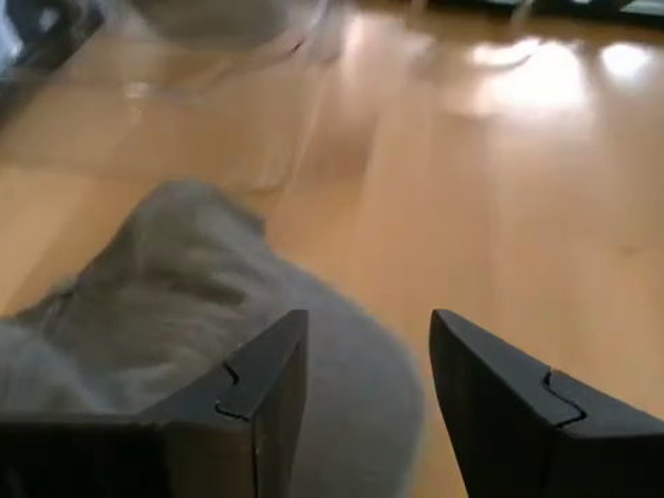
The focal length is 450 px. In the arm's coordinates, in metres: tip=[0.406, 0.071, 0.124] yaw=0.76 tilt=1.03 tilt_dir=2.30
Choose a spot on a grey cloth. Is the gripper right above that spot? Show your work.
Grey cloth: at (187, 285)
Going straight down, the gripper lands at: (332, 454)
Gap right in the image ≈ -0.073 m
Gap up in the image ≈ 0.074 m
Image right, in the arm's axes = (cos(yaw), sin(yaw)) = (cos(0.76), sin(0.76)) = (0.725, 0.689)
Image up, in the arm's axes = (-sin(yaw), cos(yaw)) = (-0.689, 0.725)
Move = gap right × image right + gap up × image up = -0.073 × (0.725, 0.689) + 0.074 × (-0.689, 0.725) = (-0.104, 0.003) m
Target = tip + move = (0.406, 0.071) + (-0.104, 0.003) = (0.302, 0.074) m
Distance to move = √((-0.104)² + 0.003²) = 0.104 m
Lined up (within 0.02 m)? 0.104 ≥ 0.02, so no
